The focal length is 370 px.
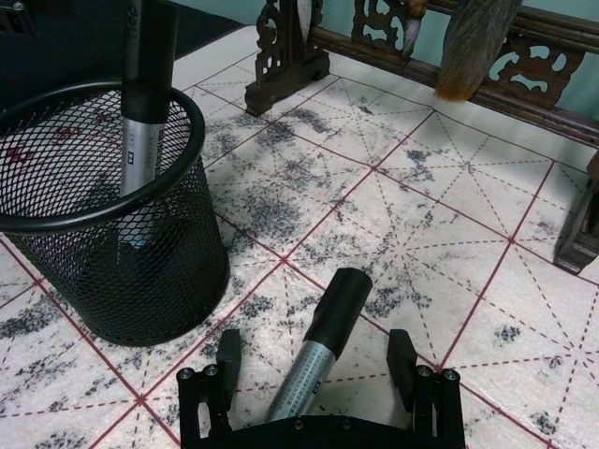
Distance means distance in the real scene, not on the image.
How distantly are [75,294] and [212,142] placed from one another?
17.0 centimetres

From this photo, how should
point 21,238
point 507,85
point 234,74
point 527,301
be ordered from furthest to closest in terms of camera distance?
point 234,74
point 507,85
point 527,301
point 21,238

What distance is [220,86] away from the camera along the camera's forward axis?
34.0 centimetres

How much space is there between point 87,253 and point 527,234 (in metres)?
0.237

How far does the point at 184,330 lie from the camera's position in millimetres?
185

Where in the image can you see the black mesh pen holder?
(113, 243)

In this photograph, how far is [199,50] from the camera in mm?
387

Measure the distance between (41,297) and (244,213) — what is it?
4.77 inches

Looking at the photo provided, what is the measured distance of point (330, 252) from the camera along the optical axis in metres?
0.219

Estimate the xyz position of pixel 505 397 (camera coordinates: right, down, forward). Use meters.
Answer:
(0.094, 0.079, 0.167)

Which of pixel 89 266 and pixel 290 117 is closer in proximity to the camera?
pixel 89 266

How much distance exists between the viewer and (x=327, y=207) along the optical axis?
0.794 ft

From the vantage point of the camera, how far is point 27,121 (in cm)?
16.3

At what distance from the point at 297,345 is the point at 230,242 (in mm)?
76

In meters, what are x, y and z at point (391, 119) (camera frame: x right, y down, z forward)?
(0.076, -0.089, 0.306)

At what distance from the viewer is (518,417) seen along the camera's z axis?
16.1 centimetres

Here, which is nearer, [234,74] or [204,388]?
[204,388]

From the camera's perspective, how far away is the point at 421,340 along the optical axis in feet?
0.604

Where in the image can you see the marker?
[323, 341]
